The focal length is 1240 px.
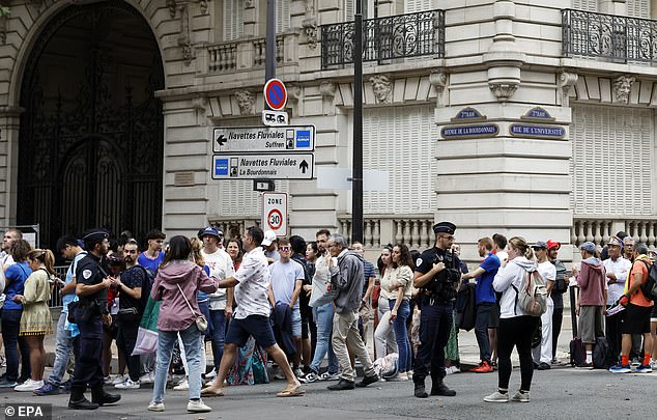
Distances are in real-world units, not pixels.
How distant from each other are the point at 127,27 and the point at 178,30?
5567mm

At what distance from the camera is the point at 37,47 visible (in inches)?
1254

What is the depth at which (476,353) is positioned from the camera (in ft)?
63.2

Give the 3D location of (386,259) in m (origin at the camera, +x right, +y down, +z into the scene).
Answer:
(0.73, 0.63, 15.77)

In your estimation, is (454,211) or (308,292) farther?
(454,211)

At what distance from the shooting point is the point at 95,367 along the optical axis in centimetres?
1293

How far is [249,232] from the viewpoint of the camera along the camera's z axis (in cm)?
1381

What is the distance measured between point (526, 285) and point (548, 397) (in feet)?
4.68

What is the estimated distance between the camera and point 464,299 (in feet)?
54.9

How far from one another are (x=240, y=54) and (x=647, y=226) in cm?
918

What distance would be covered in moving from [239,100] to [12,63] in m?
8.34

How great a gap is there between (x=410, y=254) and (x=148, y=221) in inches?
543

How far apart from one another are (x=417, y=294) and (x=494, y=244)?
3.30 m

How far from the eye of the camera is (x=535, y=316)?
1308 cm

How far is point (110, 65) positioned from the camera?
108ft

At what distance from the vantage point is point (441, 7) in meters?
23.6

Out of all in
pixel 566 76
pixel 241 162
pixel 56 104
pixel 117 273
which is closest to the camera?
pixel 117 273

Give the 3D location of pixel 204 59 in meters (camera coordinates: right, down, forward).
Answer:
(-2.73, -3.32, 27.48)

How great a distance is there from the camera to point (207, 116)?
2722 centimetres

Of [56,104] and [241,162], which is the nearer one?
[241,162]

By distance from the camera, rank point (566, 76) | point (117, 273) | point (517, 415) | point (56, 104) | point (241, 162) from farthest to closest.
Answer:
point (56, 104) > point (566, 76) > point (241, 162) > point (117, 273) > point (517, 415)

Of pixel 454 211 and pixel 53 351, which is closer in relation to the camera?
pixel 53 351

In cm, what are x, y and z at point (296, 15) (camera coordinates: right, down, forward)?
(-65, -402, 2567)
